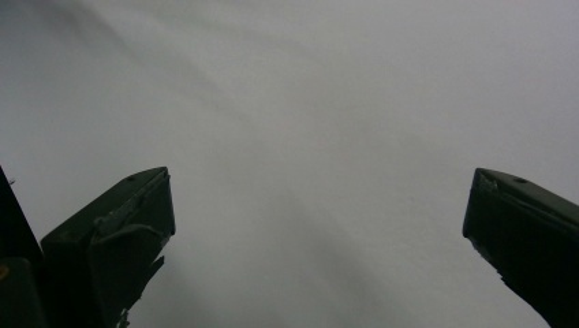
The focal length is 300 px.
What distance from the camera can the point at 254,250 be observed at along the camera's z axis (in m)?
0.169

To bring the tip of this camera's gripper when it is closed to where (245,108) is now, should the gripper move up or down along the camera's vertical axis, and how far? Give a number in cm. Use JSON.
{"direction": "up", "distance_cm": 4.4}

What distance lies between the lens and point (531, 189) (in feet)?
0.240

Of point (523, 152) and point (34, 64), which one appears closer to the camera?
point (523, 152)

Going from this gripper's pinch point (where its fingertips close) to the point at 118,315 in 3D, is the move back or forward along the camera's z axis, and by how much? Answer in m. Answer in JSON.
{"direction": "back", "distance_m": 0.048}

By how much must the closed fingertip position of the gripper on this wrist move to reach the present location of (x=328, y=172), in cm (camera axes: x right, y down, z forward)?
(1.6, -0.1, 7.3)

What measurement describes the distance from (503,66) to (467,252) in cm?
14.5

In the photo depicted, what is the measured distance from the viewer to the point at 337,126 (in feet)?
0.650

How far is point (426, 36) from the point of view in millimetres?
230

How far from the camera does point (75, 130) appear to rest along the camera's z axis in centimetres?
19.5

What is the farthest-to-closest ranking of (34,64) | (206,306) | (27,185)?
1. (34,64)
2. (27,185)
3. (206,306)

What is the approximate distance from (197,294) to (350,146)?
125 millimetres

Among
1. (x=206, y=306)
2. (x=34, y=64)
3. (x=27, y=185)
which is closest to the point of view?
(x=206, y=306)

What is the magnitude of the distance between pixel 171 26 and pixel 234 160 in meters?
0.126

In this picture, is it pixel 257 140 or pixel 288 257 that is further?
pixel 257 140

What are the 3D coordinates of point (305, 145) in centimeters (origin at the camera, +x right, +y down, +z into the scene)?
(1.0, -1.2, 19.3)

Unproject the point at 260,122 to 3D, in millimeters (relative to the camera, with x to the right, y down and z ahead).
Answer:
(-19, -28, 199)

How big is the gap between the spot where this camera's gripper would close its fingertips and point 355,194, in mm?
76

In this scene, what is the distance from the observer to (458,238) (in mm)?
171

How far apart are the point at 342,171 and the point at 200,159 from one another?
0.295ft

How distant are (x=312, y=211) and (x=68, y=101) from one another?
18.1cm

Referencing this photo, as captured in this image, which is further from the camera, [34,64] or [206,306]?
[34,64]

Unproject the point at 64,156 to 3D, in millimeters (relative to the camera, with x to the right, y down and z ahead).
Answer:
(-143, -5, 187)

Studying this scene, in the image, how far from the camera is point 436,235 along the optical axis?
0.564 feet

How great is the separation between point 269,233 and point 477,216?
11.3 centimetres

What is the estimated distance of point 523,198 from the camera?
7.0cm

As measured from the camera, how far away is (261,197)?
18.0 centimetres
